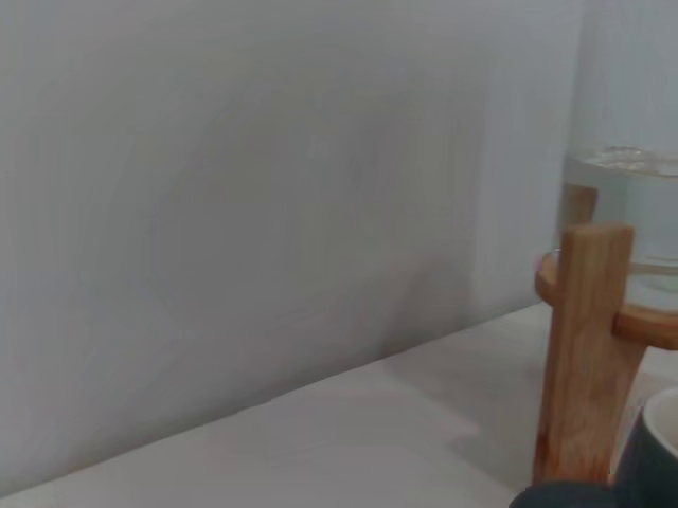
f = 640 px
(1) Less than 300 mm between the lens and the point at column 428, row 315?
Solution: No.
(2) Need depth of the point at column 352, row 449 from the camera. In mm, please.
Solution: 371
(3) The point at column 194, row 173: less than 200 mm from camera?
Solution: No.
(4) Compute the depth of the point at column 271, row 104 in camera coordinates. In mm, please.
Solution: 376
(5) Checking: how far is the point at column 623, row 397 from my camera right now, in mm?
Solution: 324
